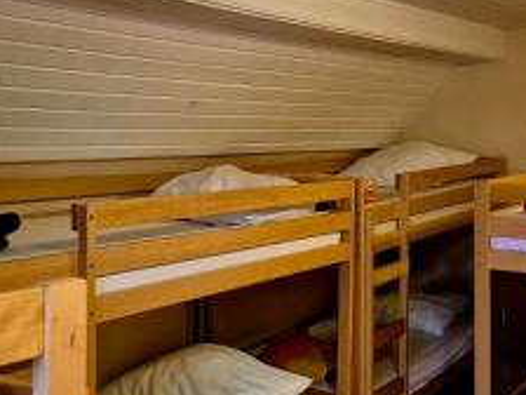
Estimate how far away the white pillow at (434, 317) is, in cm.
362.9
